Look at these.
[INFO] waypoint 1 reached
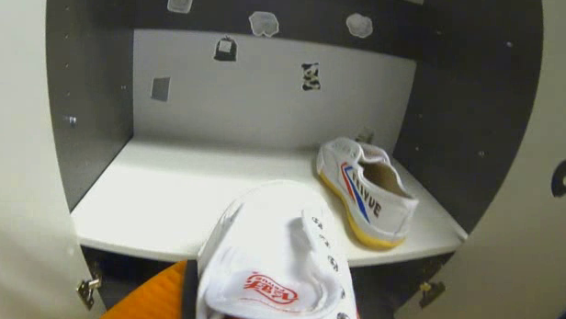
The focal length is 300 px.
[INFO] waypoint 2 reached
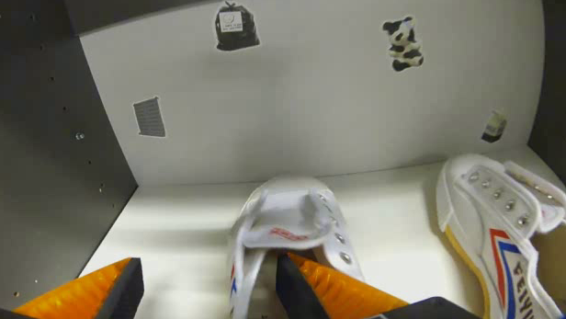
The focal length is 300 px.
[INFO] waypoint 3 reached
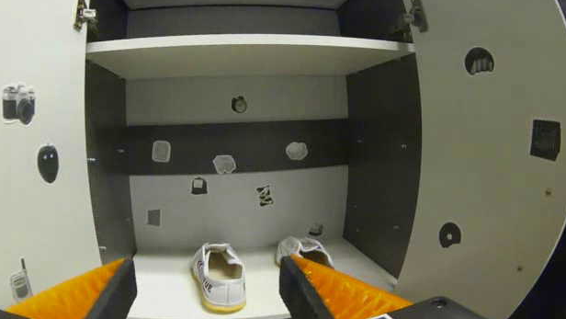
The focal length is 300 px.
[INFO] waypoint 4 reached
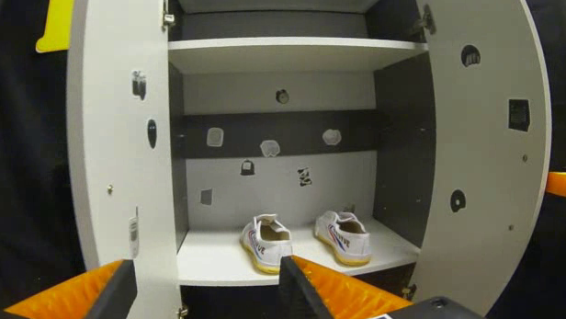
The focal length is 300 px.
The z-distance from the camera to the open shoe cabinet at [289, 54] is 51.4 centimetres.
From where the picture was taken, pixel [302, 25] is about 66.6 centimetres away.
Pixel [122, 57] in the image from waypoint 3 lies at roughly 34.0 centimetres from the camera.
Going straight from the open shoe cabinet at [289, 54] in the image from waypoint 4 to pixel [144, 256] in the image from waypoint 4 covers 44.4 centimetres.
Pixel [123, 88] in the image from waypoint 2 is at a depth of 22.9 centimetres.
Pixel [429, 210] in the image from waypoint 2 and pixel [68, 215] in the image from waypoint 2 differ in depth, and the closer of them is pixel [68, 215] in the image from waypoint 2.
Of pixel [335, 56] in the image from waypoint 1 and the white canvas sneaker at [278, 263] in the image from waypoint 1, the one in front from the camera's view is the white canvas sneaker at [278, 263] in the image from waypoint 1.
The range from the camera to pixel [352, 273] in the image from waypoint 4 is 48.7 centimetres.
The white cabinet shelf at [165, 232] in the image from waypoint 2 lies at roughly 25.0 centimetres from the camera.
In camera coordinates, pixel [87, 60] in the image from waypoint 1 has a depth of 23.8 centimetres.
